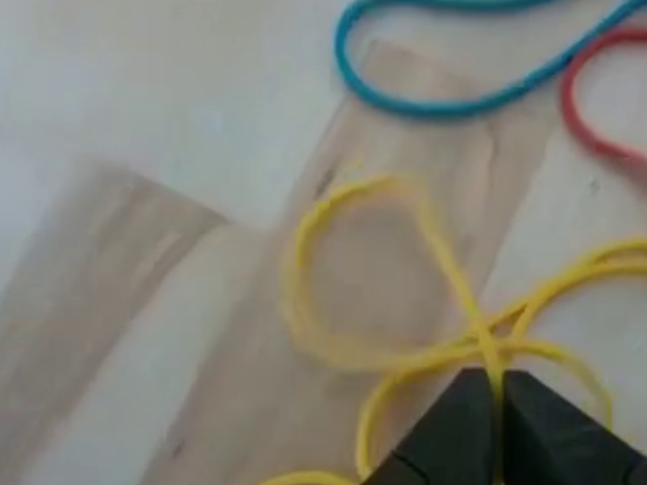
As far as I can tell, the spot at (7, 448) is 13.8 cm from the camera.
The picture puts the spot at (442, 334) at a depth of 12.9 cm.
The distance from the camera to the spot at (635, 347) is 12.3 cm.
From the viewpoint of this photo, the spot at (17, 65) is 15.7 cm away.
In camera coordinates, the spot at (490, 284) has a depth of 13.0 cm.
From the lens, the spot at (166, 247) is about 14.2 cm away.
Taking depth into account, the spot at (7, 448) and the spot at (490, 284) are 9.9 cm apart.
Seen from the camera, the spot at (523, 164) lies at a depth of 13.4 cm.
